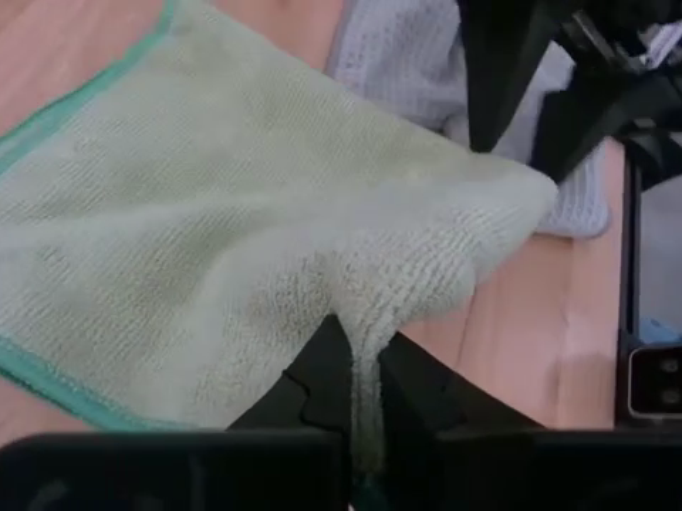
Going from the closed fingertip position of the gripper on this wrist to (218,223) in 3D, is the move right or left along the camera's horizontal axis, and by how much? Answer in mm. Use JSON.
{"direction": "left", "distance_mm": 52}

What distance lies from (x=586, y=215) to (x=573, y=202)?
13 millimetres

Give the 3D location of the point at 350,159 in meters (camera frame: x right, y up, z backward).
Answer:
(0.004, 0.044, -0.213)

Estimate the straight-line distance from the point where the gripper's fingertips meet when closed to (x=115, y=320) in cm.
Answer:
9.5

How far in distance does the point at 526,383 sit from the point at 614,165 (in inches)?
8.44

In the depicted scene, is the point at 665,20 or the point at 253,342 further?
the point at 665,20

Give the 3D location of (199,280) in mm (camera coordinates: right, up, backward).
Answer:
(-53, -9, -169)

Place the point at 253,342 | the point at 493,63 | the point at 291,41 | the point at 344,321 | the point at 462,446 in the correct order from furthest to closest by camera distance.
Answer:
the point at 291,41, the point at 493,63, the point at 253,342, the point at 344,321, the point at 462,446

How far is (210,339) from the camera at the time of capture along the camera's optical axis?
0.509 feet

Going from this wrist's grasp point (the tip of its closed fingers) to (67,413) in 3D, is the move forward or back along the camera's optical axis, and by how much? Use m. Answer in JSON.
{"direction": "forward", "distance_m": 0.042}

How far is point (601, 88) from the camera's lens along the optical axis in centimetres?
23.3

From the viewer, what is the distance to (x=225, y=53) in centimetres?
22.2

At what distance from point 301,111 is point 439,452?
0.189 metres

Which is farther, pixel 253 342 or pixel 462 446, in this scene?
pixel 253 342

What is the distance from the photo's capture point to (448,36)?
0.282 meters

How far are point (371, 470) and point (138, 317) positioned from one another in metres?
0.109

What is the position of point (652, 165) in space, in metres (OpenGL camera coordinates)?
(0.252, 0.073, -0.386)

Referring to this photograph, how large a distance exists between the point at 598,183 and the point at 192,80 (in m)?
0.266

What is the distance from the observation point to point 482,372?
0.242m

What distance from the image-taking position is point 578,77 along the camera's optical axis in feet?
0.813

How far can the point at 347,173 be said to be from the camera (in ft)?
0.687

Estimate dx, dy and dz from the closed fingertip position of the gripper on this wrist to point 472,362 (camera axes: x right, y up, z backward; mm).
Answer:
(64, -35, -131)

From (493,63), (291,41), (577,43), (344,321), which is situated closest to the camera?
(344,321)

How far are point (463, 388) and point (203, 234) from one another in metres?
0.130

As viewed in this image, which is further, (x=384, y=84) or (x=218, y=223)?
(x=384, y=84)

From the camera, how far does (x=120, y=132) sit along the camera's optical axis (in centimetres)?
18.9

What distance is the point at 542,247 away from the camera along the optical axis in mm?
297
